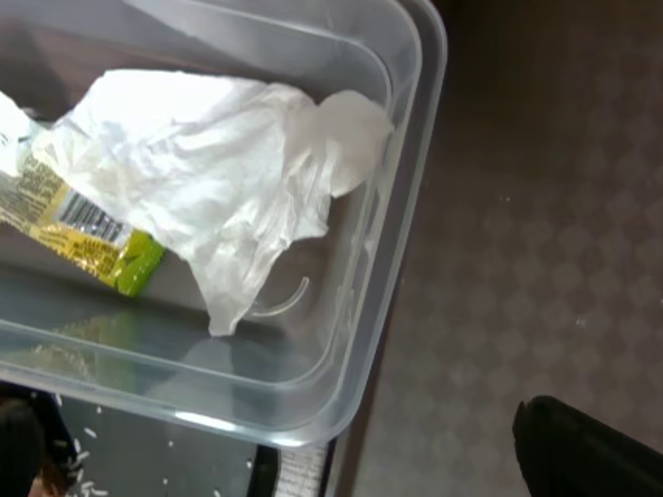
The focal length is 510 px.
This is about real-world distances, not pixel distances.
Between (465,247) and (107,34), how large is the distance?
19.1 cm

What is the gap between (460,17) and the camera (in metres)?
0.232

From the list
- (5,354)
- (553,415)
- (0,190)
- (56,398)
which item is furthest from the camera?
(56,398)

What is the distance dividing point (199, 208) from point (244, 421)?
0.094 m

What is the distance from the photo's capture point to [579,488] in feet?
0.270

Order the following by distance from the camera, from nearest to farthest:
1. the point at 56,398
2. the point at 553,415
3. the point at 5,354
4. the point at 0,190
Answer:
the point at 553,415 < the point at 5,354 < the point at 0,190 < the point at 56,398

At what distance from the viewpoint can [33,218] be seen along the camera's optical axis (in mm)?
201

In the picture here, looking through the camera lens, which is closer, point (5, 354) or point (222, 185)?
point (5, 354)

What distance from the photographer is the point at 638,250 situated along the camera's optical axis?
240 millimetres

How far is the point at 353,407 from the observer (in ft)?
0.468

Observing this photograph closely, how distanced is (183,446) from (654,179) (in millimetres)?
247

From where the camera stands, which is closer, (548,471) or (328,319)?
(548,471)

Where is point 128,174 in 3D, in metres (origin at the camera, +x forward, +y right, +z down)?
(0.203, -0.085, -0.031)

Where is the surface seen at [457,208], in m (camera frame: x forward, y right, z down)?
(0.235, 0.056, -0.018)

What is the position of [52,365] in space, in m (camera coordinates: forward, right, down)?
(0.143, -0.084, 0.035)

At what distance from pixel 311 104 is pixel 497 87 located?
3.40 inches

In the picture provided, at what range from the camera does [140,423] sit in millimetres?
231

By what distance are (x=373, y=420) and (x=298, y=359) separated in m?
0.047

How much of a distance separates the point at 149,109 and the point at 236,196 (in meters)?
0.056

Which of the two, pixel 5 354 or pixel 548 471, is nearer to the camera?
pixel 548 471

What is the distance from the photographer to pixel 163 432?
0.232 m

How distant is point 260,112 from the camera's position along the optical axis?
21.1 centimetres

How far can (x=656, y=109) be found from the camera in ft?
0.781
